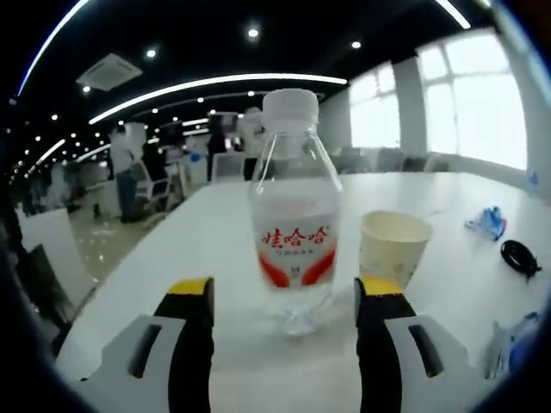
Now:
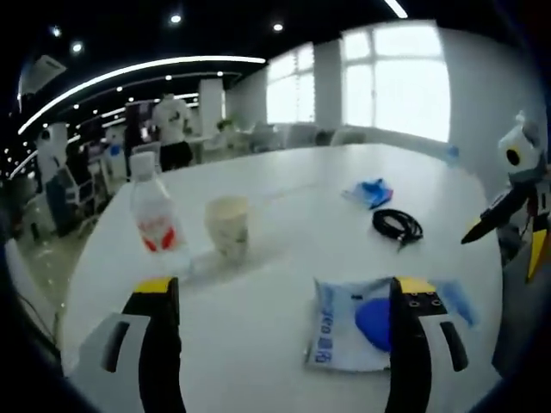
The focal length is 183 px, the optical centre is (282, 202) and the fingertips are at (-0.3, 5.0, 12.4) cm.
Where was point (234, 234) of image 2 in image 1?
[409, 266]
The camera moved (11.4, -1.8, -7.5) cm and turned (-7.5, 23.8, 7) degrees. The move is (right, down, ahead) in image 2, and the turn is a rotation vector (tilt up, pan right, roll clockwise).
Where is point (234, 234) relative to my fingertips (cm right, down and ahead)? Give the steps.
Match in image 1: (409, 266)
Lens distortion: too large to triangulate
Estimated depth ≈ 22.8 cm
Right of the camera ≈ -6.1 cm
Down from the camera ≈ 4.2 cm
From the fingertips = (right, down, depth) - fingertips = (-6.1, 4.2, 22.8) - (-0.3, 5.0, 12.4) = (-5.8, -0.8, 10.4) cm
Is that point where the fingertips would close? no
